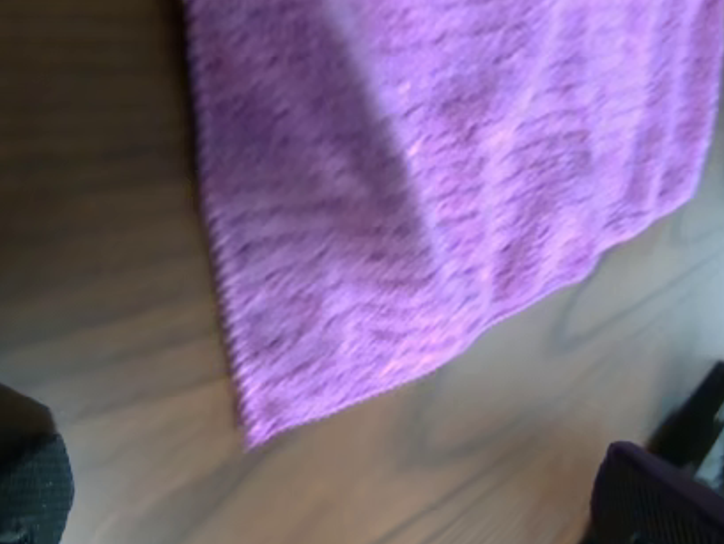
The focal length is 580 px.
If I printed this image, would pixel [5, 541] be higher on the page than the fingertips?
No.
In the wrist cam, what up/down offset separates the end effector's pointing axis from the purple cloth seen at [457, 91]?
Up by 4.8 cm.
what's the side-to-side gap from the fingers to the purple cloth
Right by 3.3 cm.
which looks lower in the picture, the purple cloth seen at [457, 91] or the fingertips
The fingertips.
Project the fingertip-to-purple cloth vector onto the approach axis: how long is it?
7.7 cm.
